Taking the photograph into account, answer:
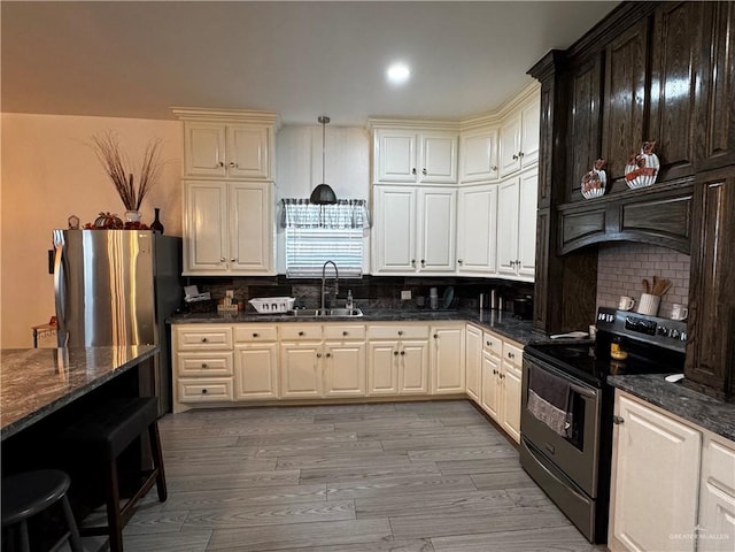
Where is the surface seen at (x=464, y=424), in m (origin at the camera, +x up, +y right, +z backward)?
(-1.26, 0.82, -3.33)

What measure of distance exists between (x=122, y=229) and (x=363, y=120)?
2.43 m

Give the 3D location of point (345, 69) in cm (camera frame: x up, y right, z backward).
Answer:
(150, -16, -286)

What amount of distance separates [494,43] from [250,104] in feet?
6.92

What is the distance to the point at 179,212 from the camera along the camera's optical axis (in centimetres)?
401

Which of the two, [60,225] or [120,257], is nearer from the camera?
[120,257]

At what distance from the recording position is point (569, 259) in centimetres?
288

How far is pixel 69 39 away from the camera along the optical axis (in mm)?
2473

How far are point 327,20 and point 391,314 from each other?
244cm

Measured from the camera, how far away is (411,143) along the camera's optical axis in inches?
155

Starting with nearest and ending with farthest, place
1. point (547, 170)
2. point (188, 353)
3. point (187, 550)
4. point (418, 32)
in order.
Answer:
point (187, 550) → point (418, 32) → point (547, 170) → point (188, 353)

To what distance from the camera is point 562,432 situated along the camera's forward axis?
2.09 m

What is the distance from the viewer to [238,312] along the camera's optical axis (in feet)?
12.9

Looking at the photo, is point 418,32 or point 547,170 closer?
point 418,32

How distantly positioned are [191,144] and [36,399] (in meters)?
2.84

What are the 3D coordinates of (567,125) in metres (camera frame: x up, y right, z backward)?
(1.04, 1.39, -2.74)

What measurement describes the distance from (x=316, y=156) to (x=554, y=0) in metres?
2.58

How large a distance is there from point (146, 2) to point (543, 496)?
3583mm

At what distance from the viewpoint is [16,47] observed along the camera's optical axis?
2.56 m

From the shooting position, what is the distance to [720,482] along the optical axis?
135 centimetres

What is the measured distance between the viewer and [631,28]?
2188mm

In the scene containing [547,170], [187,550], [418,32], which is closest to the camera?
[187,550]
